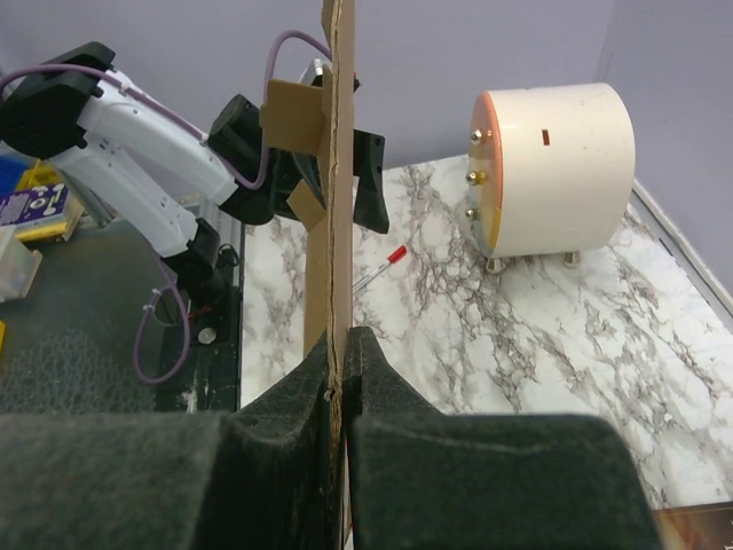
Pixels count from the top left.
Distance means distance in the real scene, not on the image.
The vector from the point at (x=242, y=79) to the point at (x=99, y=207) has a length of 41.4 centimetres.
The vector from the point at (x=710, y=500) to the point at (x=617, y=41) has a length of 74.9 centimetres.
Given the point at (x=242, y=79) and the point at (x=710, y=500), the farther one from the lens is the point at (x=242, y=79).
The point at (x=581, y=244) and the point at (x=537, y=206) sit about 12.2 centimetres from each other.
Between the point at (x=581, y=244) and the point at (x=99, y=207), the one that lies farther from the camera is the point at (x=99, y=207).
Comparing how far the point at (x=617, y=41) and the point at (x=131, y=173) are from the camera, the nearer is the point at (x=131, y=173).
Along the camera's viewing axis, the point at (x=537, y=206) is 58.2 centimetres out.
